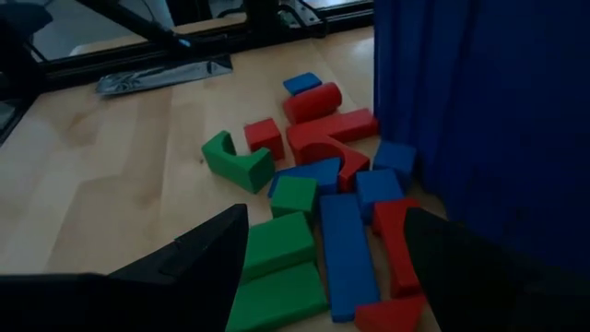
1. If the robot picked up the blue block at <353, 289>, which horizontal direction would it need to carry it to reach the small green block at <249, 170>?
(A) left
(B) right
(A) left
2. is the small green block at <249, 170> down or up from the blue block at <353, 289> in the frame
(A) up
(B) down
(A) up
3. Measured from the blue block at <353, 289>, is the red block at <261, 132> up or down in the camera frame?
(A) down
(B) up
(B) up
